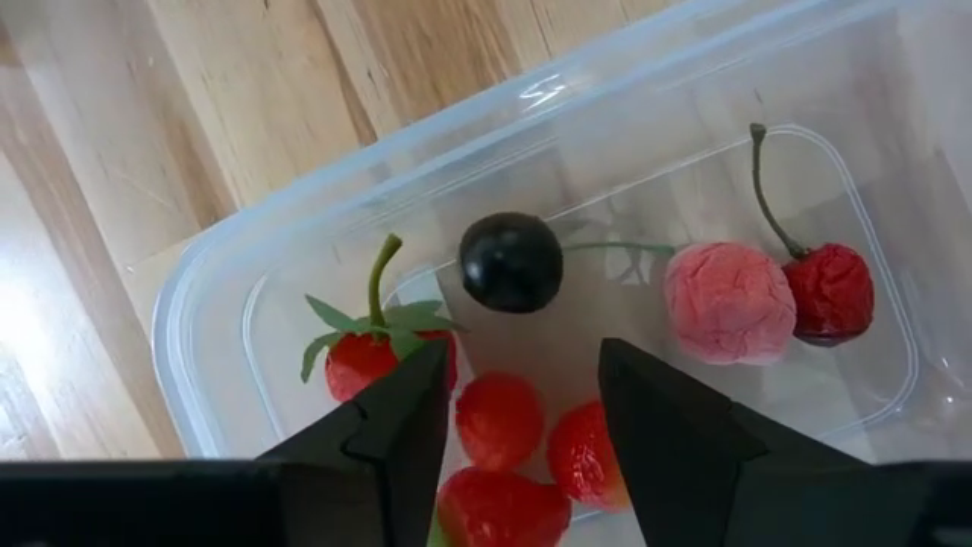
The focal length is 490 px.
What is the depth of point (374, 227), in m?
0.141
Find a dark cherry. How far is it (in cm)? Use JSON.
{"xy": [511, 256], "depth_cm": 11.9}
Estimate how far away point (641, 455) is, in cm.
8.5
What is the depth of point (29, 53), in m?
0.148
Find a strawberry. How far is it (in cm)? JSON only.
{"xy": [497, 404], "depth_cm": 12.5}
